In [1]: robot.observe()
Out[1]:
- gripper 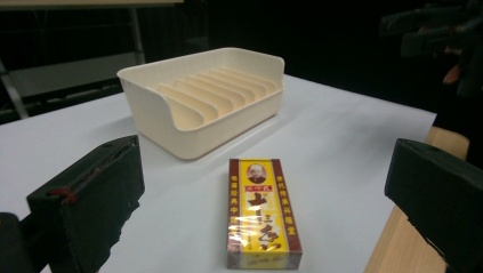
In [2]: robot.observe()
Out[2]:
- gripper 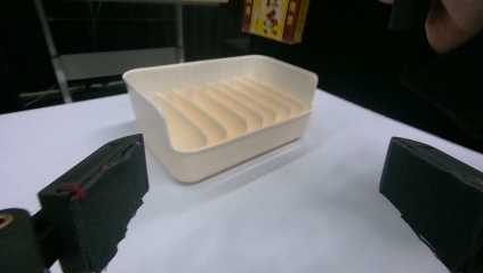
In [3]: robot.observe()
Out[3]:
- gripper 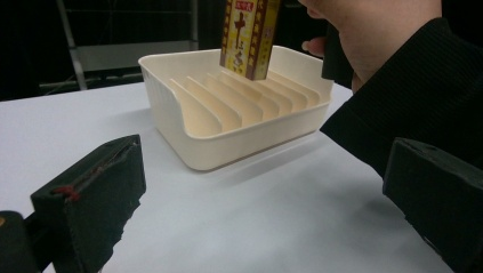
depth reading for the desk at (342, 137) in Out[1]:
15.1 inches
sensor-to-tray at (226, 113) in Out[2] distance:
12.0 inches
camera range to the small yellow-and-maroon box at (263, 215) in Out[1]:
8.6 inches
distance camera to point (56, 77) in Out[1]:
59.6 inches
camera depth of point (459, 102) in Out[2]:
6.2 inches
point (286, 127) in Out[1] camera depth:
16.0 inches
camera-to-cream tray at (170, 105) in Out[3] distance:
9.5 inches
